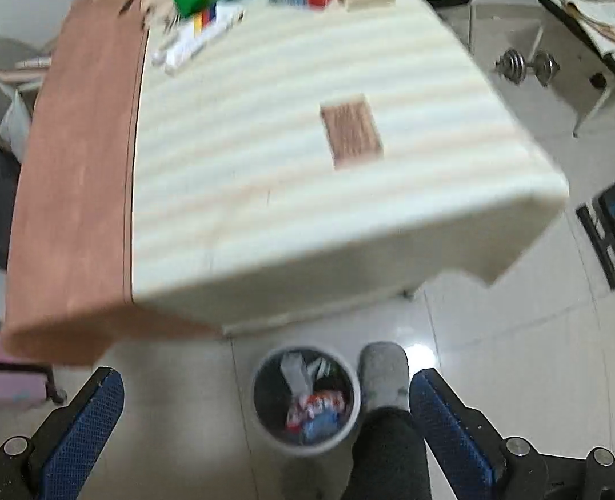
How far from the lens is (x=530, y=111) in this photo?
3.559 ft

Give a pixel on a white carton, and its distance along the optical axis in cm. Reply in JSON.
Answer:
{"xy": [195, 36], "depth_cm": 42.1}

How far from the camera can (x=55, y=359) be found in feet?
1.528

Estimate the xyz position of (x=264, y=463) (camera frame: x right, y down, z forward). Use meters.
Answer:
(-0.107, 0.611, 0.871)

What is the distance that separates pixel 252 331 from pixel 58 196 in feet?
2.332

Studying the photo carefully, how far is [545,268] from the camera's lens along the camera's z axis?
0.917 meters

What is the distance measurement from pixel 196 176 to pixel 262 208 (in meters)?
0.087

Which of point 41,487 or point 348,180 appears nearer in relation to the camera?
point 41,487

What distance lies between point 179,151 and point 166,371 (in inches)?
33.81

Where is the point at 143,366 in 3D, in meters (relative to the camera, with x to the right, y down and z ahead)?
(-0.530, 0.380, 1.016)

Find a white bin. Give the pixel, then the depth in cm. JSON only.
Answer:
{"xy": [307, 401], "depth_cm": 75.1}

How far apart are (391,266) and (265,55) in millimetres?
300

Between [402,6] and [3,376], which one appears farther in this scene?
[3,376]

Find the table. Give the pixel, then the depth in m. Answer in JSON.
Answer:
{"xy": [268, 122], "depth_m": 0.357}

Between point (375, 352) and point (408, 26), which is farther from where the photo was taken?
point (375, 352)

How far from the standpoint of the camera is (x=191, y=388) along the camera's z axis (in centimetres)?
97.3

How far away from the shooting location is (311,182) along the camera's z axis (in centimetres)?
32.6

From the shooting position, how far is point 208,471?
0.881 meters

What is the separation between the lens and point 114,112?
42.0 centimetres

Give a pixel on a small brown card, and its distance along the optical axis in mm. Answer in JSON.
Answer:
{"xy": [351, 129], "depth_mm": 336}

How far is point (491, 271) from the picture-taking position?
487mm
